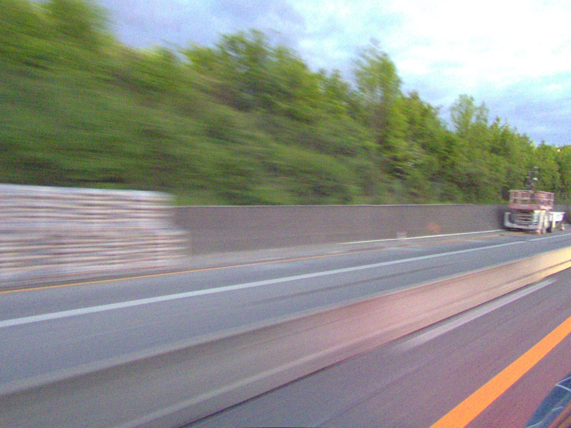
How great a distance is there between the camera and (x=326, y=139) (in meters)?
19.0

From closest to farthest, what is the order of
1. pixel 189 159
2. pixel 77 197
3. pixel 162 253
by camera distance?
pixel 77 197 < pixel 162 253 < pixel 189 159

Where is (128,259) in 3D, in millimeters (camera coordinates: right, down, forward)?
(-3438, 969, 7753)

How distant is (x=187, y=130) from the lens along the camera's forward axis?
44.1 feet

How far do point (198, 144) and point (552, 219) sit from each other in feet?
87.7

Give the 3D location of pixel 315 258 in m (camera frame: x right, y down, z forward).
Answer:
(0.91, 1.30, 10.87)

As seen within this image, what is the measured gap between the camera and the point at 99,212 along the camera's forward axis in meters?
7.35

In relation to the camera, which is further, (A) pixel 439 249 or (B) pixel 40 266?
(A) pixel 439 249

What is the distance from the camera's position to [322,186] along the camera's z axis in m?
16.5

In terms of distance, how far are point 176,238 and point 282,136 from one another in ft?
32.2

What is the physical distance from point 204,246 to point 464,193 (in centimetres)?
2328

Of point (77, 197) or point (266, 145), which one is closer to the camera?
point (77, 197)

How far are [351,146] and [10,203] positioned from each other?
15894 mm

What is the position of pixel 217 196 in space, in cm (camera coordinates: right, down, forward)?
(-242, -60, 1267)

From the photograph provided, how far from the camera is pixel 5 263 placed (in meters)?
6.42

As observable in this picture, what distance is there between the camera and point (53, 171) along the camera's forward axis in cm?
966

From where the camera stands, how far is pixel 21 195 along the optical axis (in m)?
6.67

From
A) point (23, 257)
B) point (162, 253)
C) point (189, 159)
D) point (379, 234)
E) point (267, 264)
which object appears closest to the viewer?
point (23, 257)

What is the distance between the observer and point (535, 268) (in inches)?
298

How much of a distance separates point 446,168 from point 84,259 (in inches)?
1041

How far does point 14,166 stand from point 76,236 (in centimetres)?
380

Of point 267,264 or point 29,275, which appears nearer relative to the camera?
point 29,275

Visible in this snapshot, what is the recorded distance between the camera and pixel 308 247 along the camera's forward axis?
42.1ft
